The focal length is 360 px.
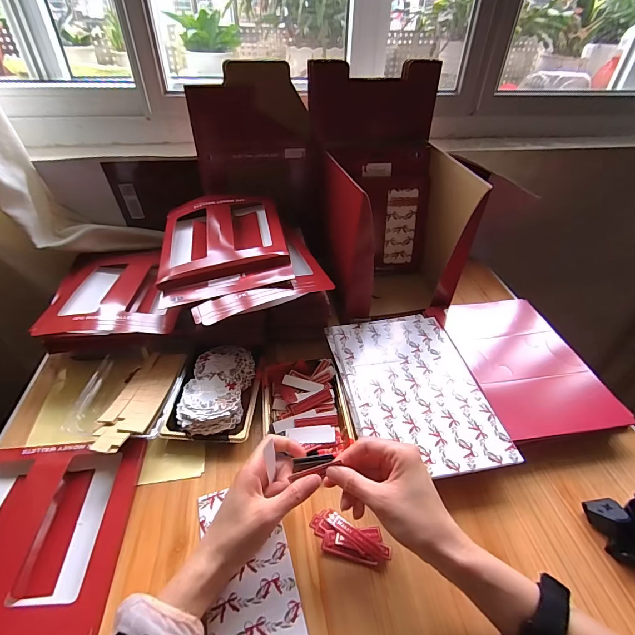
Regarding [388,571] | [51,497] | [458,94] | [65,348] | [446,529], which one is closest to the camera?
[446,529]

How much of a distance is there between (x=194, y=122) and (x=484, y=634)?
770mm

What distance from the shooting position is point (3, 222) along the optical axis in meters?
0.63

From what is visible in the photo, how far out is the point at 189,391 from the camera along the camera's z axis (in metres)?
0.49

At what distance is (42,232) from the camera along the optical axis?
63.4 centimetres

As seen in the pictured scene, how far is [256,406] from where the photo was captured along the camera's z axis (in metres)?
0.49

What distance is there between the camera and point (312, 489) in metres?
0.35

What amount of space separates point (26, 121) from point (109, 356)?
1.575 ft

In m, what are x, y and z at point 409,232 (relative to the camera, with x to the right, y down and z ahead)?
(0.184, -0.169, 0.724)

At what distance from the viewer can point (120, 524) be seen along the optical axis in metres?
0.39

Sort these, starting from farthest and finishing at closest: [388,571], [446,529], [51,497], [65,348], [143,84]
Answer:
1. [143,84]
2. [65,348]
3. [51,497]
4. [388,571]
5. [446,529]

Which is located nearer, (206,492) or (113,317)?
(206,492)

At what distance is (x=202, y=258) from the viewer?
1.777ft

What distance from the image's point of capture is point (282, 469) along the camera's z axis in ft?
1.28

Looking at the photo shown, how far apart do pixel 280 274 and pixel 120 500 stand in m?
0.34

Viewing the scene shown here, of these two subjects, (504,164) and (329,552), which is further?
(504,164)

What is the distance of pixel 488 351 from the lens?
0.62 m

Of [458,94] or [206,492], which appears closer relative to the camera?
[206,492]

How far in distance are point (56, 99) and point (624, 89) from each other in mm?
1229

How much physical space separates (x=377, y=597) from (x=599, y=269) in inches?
56.89

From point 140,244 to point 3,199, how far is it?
0.684 feet

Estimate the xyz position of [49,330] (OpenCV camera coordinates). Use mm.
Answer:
(-383, 19, 517)

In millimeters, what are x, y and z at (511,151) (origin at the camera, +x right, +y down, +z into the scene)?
(404, -346, 756)
